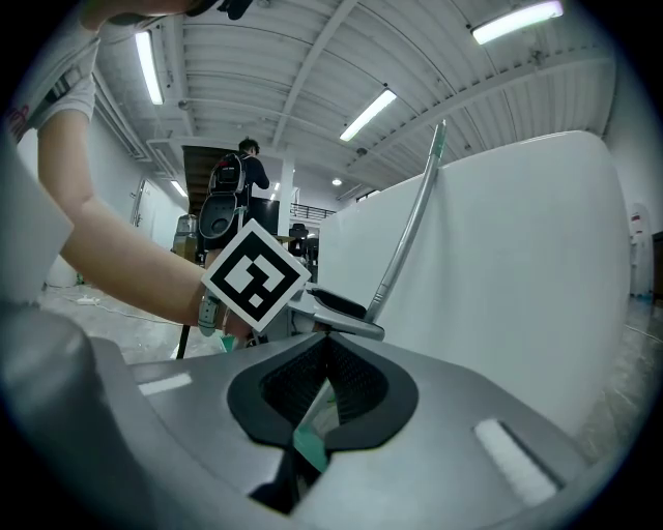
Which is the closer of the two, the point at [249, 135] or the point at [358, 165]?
the point at [249, 135]
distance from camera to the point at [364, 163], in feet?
10.3 ft
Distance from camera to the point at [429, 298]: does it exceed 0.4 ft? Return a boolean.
true
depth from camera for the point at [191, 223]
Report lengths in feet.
8.6 ft
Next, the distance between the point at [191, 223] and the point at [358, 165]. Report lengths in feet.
13.0 ft
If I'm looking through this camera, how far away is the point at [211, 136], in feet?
6.3 ft
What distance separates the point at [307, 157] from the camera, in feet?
9.6 ft
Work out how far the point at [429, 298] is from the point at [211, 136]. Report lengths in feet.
12.3 ft
